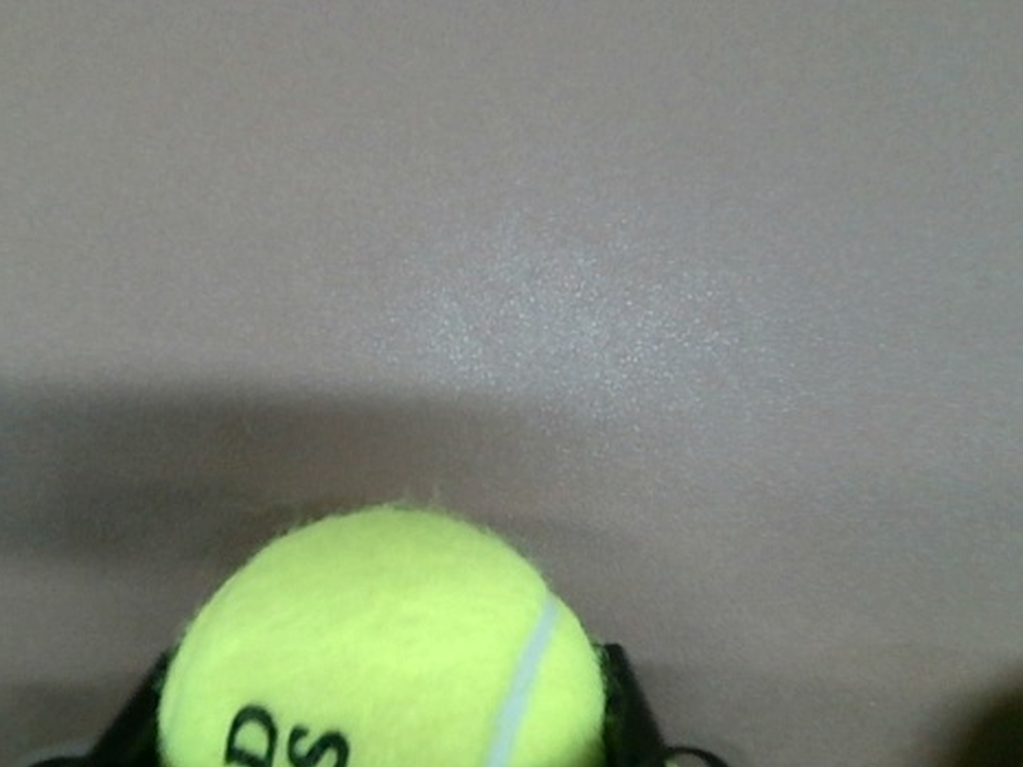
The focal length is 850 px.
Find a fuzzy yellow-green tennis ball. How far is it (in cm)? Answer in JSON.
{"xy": [382, 704], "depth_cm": 11.0}
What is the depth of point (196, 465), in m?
0.160
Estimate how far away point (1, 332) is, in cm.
15.9
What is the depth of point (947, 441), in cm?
16.7
